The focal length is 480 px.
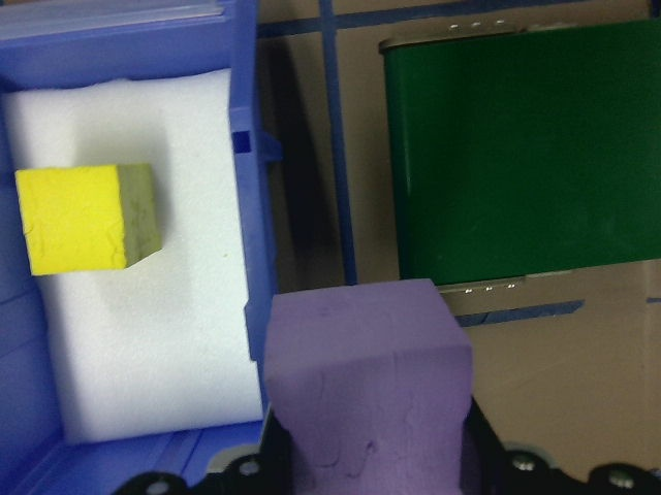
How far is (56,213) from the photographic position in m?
0.282

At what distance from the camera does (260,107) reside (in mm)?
360

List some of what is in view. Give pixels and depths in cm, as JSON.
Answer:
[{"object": "purple block", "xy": [368, 386], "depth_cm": 12.0}]

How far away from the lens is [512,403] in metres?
0.400

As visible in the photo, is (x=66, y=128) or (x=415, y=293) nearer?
(x=415, y=293)

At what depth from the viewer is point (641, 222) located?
30.4 cm

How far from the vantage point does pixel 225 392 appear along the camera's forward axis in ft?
1.196

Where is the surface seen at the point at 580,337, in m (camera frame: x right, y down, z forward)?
(0.202, 0.074, 0.391)

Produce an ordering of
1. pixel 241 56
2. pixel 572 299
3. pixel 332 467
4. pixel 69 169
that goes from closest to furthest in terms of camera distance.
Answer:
pixel 332 467 → pixel 241 56 → pixel 69 169 → pixel 572 299

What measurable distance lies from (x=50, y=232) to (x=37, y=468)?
0.175m

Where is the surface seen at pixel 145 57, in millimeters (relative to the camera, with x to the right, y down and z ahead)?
(-124, -125, 313)

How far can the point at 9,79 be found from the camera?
319 mm

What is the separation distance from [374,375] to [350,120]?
275mm

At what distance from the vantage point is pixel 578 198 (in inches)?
11.88

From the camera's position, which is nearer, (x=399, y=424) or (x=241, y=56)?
(x=399, y=424)

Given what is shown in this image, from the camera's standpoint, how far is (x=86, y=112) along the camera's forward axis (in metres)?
0.332

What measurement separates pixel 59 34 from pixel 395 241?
264 millimetres

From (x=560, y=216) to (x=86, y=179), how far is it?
11.42 inches
